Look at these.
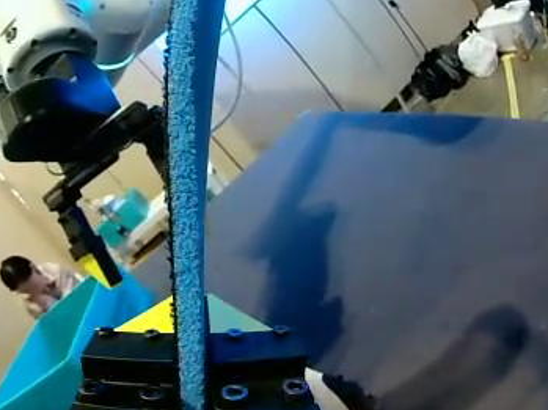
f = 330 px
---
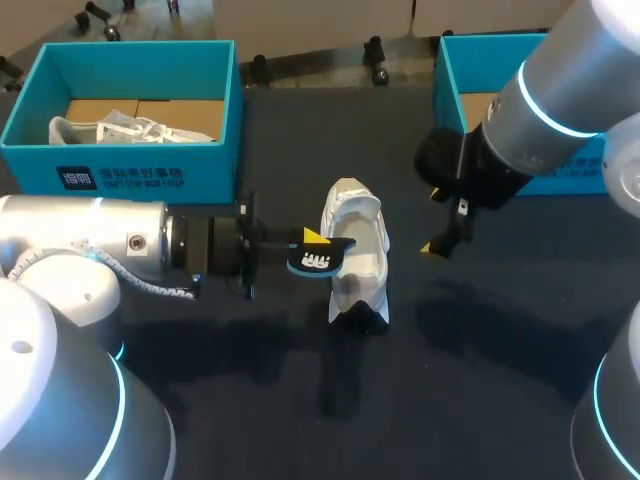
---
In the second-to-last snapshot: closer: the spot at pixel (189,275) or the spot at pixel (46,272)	spot at pixel (189,275)
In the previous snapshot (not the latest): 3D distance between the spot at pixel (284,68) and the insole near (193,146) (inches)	85.7
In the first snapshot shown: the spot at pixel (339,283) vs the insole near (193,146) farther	spot at pixel (339,283)
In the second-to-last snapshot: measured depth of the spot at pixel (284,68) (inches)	80.7
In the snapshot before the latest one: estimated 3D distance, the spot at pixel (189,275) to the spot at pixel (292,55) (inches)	86.6
